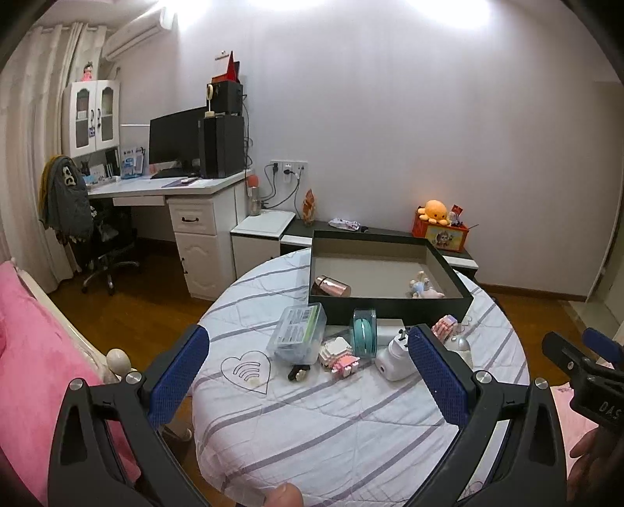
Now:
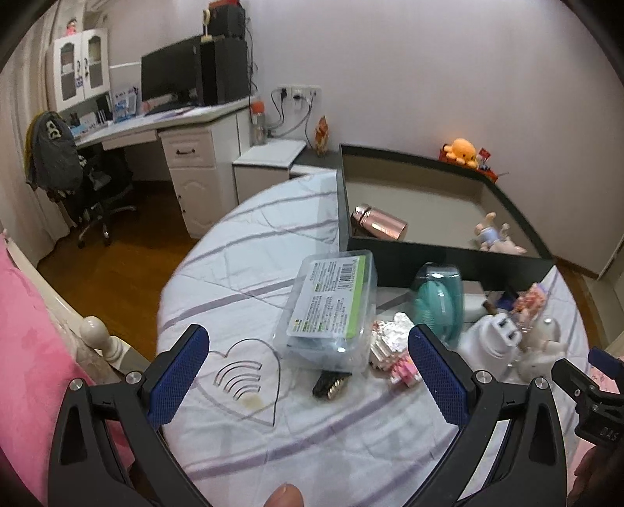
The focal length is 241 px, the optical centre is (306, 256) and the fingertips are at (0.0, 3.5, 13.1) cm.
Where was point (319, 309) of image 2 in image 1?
[290, 332]
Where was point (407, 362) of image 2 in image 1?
[341, 361]
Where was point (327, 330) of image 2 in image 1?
[293, 340]
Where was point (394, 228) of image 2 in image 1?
[339, 289]
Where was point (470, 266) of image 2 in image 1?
[395, 309]
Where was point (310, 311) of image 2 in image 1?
[286, 332]
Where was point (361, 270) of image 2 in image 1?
[314, 312]
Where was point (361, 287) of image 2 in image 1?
[313, 321]
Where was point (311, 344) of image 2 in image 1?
[287, 351]
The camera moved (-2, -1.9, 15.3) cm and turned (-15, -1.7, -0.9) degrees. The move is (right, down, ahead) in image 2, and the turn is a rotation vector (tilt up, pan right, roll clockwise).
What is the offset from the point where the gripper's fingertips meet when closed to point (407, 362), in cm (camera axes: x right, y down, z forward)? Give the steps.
Same point in image 1: (341, 361)
Lens distortion: significant, but it mostly cancels in the depth
With the camera's turn undone = (341, 361) rotated by (15, 1.7, 0.9) degrees = (344, 293)
Disparity in y = 293 − 362 = -69 px
Pixels from centre = 293 − 256 = 37 px
Depth = (focal length × move down − pixels from centre × move ahead) ÷ disparity = (241 × (-1.9) − 37 × 15.3) ÷ (-69) = (-457.9 − 566.1) ÷ (-69) = -1024 ÷ (-69) = 14.8 cm
Right of the camera ≈ 7.1 cm
Down from the camera ≈ 7.4 cm
Offset = (right, down, depth) − fingertips = (7.1, 7.4, 14.8) − (0.0, 3.5, 13.1) = (7.1, 3.9, 1.7) cm
Between the fingers? no
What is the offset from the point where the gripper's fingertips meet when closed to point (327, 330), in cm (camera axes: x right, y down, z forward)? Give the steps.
Same point in image 1: (293, 340)
Lens distortion: small
With the camera's turn undone = (293, 340) rotated by (15, 1.7, 0.9) degrees = (300, 274)
Disparity in y = 274 − 330 = -56 px
Pixels from centre = 274 − 256 = 18 px
Depth = (focal length × move down − pixels from centre × move ahead) ÷ disparity = (241 × (-1.9) − 18 × 15.3) ÷ (-56) = (-457.9 − 275.4) ÷ (-56) = -733.3 ÷ (-56) = 13.1 cm
Right of the camera = (x − centre x) × depth ÷ focal length = (327 − 306) × 13.1 ÷ 241 = 1.1 cm
Down from the camera = (y − centre y) × depth ÷ focal length = (330 − 256) × 13.1 ÷ 241 = 4.0 cm
Offset = (right, down, depth) − fingertips = (1.1, 4.0, 13.1) − (0.0, 3.5, 13.1) = (1.1, 0.5, 0.0) cm
Between the fingers? yes
